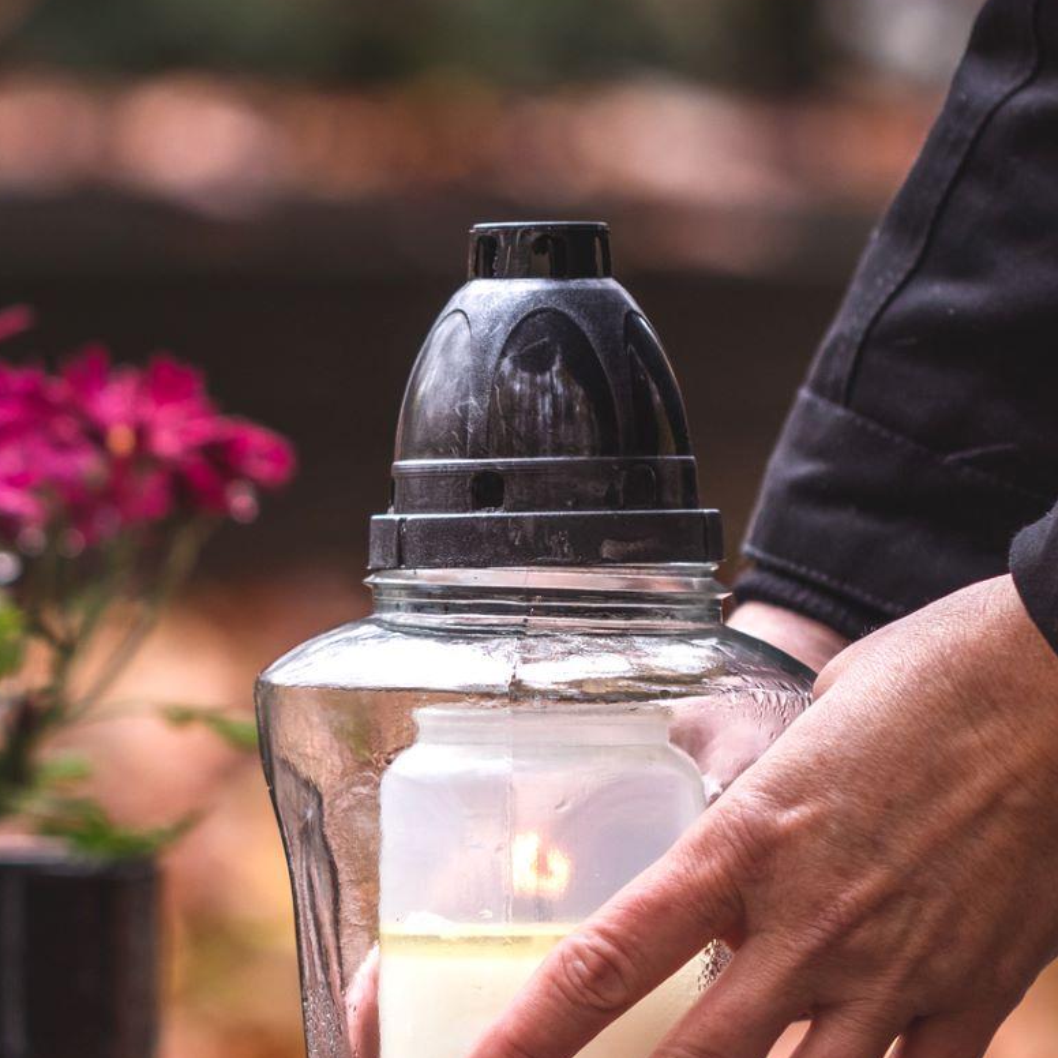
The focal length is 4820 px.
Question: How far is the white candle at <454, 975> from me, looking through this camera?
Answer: 1.086m.

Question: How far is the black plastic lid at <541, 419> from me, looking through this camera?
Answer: 1.102m.

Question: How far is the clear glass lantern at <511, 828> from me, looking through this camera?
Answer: 1.094m.

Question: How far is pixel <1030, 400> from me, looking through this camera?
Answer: 1.275m.

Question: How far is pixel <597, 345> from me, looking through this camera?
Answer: 1.109m.

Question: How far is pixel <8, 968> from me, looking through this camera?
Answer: 1.527m.

